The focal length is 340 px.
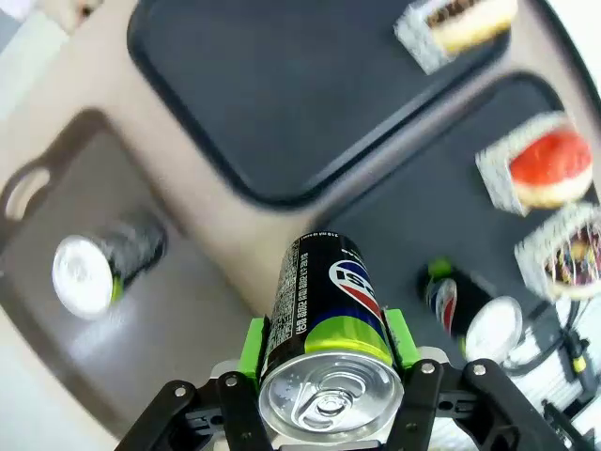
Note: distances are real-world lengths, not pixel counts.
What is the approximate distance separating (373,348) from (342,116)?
0.771 ft

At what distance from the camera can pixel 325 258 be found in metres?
0.17

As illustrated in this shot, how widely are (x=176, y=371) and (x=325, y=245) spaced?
272 millimetres

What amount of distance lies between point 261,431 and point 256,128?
10.24 inches

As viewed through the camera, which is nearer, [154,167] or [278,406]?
[278,406]

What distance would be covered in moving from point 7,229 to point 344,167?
392 millimetres

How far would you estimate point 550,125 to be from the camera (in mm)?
263

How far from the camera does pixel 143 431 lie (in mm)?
78

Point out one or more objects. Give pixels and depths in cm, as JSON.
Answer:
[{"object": "can", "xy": [324, 315], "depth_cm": 12.4}]

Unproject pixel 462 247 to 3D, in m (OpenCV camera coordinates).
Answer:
(0.167, 0.018, 0.323)

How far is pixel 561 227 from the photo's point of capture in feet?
0.97

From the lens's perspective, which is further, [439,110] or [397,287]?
[397,287]

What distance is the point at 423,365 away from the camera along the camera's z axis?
0.10 m

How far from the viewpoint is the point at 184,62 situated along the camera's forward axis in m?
0.28

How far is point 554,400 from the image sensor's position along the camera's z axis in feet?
1.92

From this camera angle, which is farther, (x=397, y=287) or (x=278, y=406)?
(x=397, y=287)

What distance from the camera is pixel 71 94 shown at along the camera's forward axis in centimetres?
28.2

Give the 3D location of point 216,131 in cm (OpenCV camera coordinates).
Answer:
(-7.6, -9.0, 29.4)
